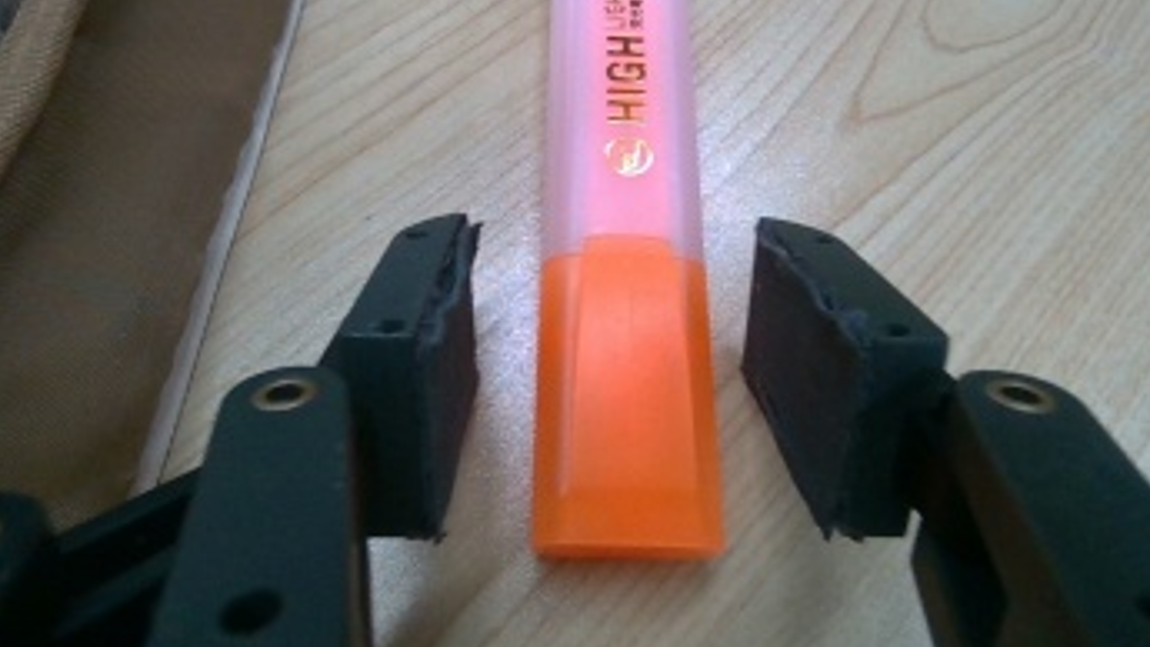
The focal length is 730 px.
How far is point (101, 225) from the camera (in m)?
0.09
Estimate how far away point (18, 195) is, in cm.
8.1
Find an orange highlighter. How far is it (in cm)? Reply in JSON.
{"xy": [621, 205], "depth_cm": 10.7}
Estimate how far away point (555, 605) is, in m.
0.09
